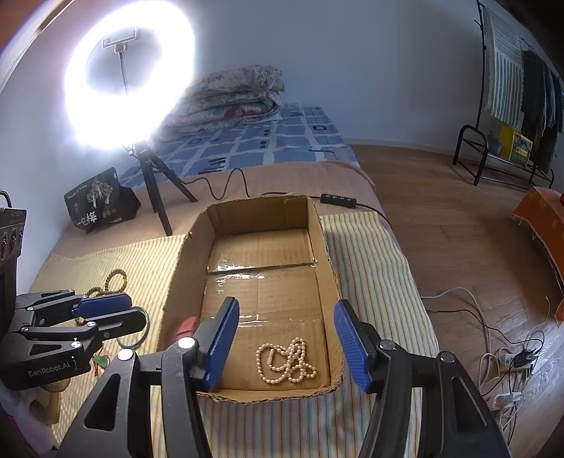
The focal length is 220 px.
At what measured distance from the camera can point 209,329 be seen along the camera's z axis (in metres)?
0.086

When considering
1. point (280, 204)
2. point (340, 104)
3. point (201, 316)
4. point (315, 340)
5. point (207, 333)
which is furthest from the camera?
point (340, 104)

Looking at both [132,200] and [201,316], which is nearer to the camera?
[201,316]

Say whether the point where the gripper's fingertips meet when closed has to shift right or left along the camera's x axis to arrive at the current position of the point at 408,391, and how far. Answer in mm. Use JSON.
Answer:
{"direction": "right", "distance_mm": 38}

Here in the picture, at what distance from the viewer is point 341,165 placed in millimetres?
528

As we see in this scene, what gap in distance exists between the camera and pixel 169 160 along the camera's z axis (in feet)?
2.450

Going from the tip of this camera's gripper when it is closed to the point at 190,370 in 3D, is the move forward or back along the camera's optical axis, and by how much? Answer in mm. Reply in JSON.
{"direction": "back", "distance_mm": 65}

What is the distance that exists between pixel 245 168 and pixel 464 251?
0.910m

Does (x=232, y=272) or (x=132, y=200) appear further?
(x=132, y=200)

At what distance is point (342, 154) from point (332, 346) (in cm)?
57.1

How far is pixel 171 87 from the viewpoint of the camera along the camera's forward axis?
246 millimetres

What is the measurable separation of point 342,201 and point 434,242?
617 mm

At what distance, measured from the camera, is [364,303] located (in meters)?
0.256

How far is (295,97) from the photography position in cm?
129.9

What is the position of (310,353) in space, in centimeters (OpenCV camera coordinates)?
(2.9, 11.7, 21.2)

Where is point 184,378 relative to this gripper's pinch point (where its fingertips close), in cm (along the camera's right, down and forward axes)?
(-3.4, 0.8, -7.3)

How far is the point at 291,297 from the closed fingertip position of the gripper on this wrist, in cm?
14.2

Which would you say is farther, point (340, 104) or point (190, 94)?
point (340, 104)

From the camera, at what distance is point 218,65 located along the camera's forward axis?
108.7 cm

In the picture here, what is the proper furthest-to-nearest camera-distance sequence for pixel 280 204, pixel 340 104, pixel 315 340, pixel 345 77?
pixel 340 104 > pixel 345 77 > pixel 280 204 > pixel 315 340

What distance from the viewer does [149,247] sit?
0.368 metres

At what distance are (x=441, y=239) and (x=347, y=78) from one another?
1255 mm

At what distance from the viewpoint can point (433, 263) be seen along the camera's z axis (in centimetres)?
66.9

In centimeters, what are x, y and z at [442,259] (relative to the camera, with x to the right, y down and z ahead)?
(61.5, 5.8, 67.4)

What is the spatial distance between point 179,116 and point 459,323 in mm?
1525

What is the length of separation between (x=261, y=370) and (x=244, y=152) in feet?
2.232

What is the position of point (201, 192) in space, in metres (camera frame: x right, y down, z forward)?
(-0.204, -0.130, 0.500)
